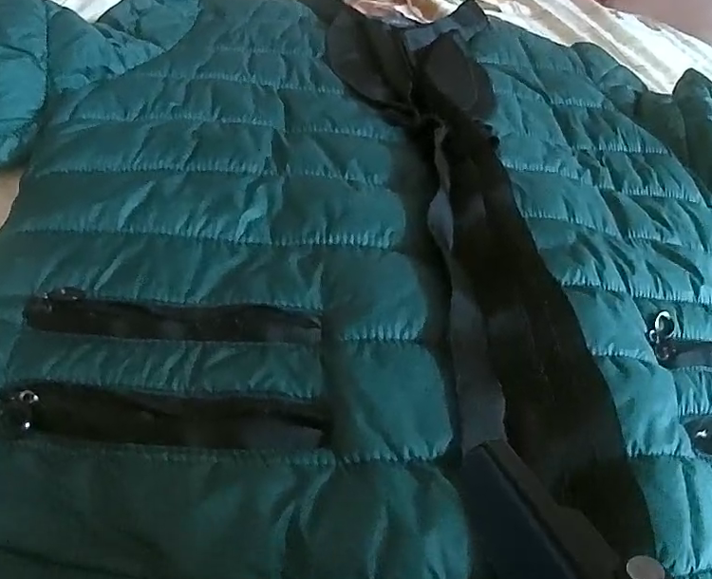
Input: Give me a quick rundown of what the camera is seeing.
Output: A teal-green quilted puffer jacket is laid out and fills most of the view, with a black strip of fabric running down its front. There are dark zippered pockets on both sides with metal pulls. A dark gripper-like part pokes in from the bottom edge, and striped fabric shows at the top.
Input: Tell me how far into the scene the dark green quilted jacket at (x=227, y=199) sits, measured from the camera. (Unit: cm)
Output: Approximately 25.2 cm
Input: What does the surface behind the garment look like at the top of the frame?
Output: Light striped fabric, like bedding
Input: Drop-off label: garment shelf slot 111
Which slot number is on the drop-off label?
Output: Slot 111
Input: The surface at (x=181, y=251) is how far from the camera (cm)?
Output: Approximately 22.9 cm
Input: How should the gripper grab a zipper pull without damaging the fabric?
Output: Pinch just the metal pull and draw it gently along the zipper line, keeping the fabric clear of the teeth.
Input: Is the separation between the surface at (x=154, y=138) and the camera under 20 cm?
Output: Nope
